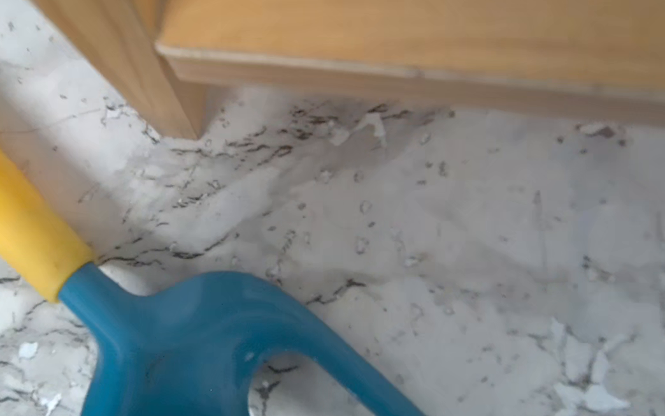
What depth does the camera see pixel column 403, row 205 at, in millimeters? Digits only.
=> 131
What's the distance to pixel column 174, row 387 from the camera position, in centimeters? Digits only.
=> 9.9
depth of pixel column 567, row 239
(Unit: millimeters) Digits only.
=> 137
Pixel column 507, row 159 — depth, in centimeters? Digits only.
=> 13.6
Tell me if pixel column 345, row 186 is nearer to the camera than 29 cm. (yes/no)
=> yes
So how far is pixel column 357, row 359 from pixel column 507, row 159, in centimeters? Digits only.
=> 6.6
